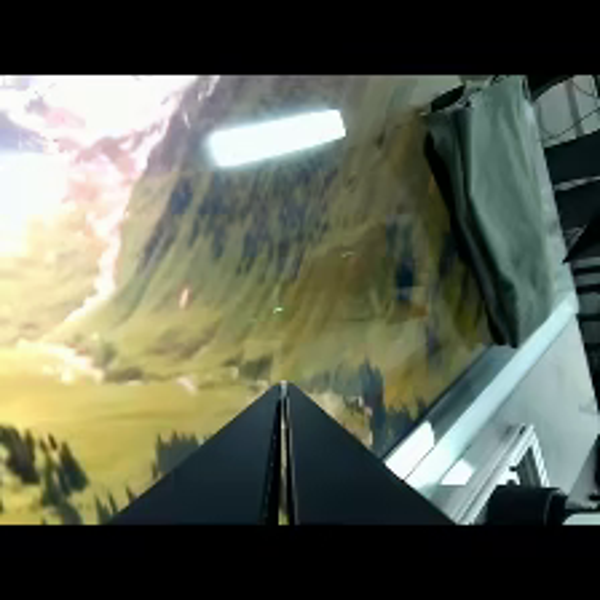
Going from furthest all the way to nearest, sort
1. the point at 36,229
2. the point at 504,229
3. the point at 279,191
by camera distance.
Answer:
the point at 504,229
the point at 279,191
the point at 36,229

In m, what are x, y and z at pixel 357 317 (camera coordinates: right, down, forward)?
(0.079, 0.007, 0.653)

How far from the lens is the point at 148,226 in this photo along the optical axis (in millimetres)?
464

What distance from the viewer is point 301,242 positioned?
23.44 inches

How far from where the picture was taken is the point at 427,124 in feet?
2.636

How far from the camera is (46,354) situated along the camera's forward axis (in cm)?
39.5

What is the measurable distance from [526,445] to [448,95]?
1.605ft

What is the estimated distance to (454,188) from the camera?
816 mm

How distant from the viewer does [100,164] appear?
0.437m

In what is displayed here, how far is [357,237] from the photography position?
66.6cm

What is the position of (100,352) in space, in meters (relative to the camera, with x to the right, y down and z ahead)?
(-0.118, 0.028, 0.424)

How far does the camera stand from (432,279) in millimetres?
780

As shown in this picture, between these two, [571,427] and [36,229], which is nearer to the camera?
[36,229]

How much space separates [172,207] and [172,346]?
0.343ft

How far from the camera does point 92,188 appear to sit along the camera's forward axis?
0.431 meters

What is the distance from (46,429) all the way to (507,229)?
68.1 centimetres

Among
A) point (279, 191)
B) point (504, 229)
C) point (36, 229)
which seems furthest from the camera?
point (504, 229)

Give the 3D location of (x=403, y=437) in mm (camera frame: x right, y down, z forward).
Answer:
(134, 139, 700)

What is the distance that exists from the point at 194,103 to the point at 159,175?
0.247ft

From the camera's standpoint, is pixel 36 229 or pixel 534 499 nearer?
pixel 36 229

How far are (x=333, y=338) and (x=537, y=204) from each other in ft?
1.692

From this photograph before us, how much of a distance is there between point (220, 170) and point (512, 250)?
0.499 metres

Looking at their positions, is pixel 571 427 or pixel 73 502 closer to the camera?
pixel 73 502
